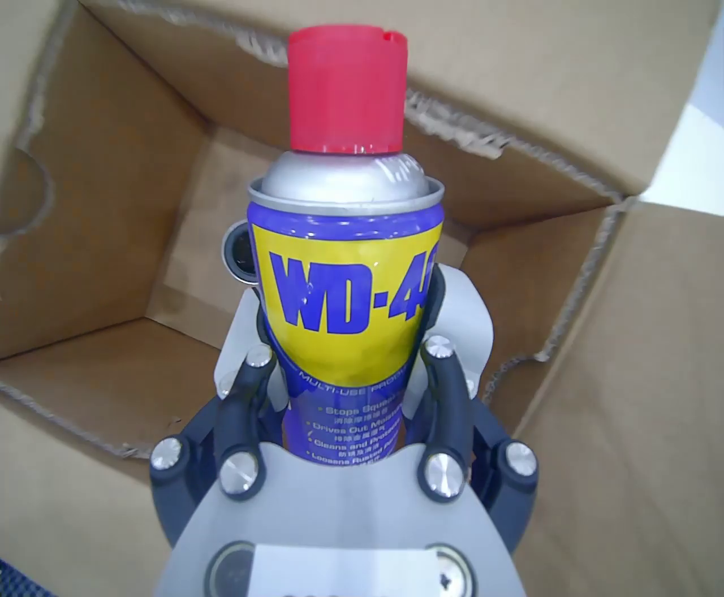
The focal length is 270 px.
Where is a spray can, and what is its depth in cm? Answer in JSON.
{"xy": [345, 216], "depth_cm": 6.3}
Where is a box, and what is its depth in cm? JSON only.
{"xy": [142, 119], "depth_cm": 19.0}
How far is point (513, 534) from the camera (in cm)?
5.5
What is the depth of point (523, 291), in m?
0.156
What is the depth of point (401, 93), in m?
0.066
